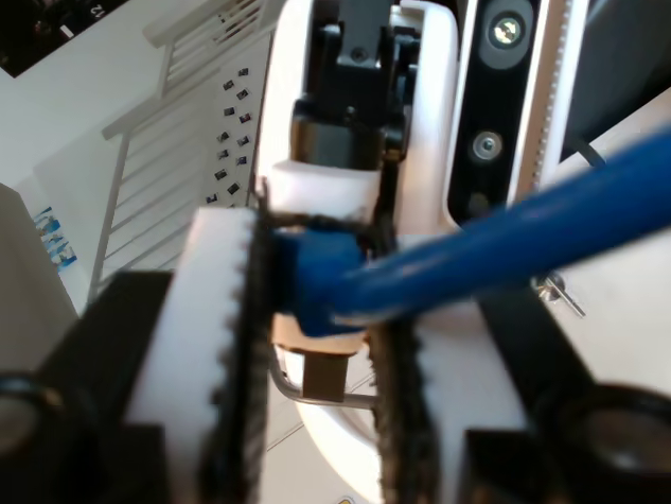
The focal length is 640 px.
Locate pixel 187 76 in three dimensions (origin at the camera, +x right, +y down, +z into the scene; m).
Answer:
(-0.904, -1.067, 3.962)

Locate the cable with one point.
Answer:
(505,241)

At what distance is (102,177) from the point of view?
4.25 meters

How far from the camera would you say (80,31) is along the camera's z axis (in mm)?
438

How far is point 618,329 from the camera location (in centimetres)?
152.5

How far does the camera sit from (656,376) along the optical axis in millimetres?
1470

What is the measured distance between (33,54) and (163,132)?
387.8 centimetres

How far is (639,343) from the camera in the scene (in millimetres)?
1497

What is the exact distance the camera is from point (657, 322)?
4.876ft

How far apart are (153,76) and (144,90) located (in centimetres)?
10.3

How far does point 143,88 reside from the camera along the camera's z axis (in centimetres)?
397.8

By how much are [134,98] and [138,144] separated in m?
0.31

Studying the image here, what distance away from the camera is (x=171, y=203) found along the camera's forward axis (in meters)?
4.20

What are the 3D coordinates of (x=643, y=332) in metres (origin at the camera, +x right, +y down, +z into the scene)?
(0.713, 0.186, 1.497)

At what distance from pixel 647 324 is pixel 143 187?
3386mm
